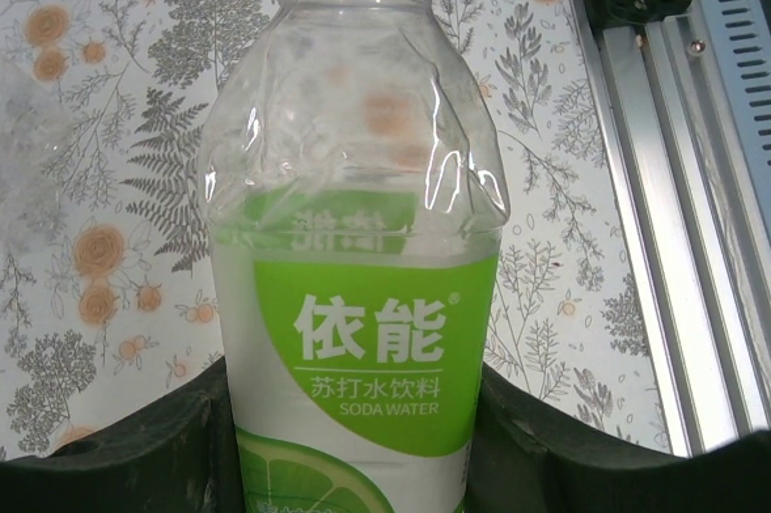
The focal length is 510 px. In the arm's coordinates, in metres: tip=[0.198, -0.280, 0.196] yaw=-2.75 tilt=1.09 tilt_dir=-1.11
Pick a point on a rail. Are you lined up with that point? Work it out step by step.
Rail: pixel (683, 170)
Spot straight below the gripper: (355, 353)
Offset right in the image ≈ 0.200 m
Offset up in the image ≈ 0.142 m
Image right, in the arm's axes = (cos(yaw), sin(yaw)) = (cos(-2.75), sin(-2.75)) = (-0.924, -0.382)
Image up, in the arm's axes = (-sin(yaw), cos(yaw)) = (0.382, -0.924)
Move = offset right × image right + offset up × image up = 0.200 × (-0.924, -0.382) + 0.142 × (0.382, -0.924) = (-0.131, -0.208) m
Goal = tip + move = (0.198, -0.280) + (-0.131, -0.208) = (0.067, -0.488) m
Length of the move = √((-0.131)² + (-0.208)²) = 0.246 m
Lined up (within 0.02 m)? 0.246 ≥ 0.02, so no
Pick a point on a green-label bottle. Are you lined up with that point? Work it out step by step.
Green-label bottle: pixel (363, 353)
Spot straight below the gripper: (355, 353)
Offset right in the image ≈ 0.009 m
Offset up in the image ≈ -0.006 m
Image right, in the arm's axes = (cos(yaw), sin(yaw)) = (cos(-2.75), sin(-2.75)) = (-0.924, -0.382)
Image up, in the arm's axes = (-sin(yaw), cos(yaw)) = (0.382, -0.924)
Move = offset right × image right + offset up × image up = 0.009 × (-0.924, -0.382) + (-0.006) × (0.382, -0.924) = (-0.011, 0.002) m
Goal = tip + move = (0.198, -0.280) + (-0.011, 0.002) = (0.187, -0.278) m
Length of the move = √((-0.011)² + 0.002²) = 0.011 m
Lined up (within 0.02 m)? 0.011 < 0.02, so yes
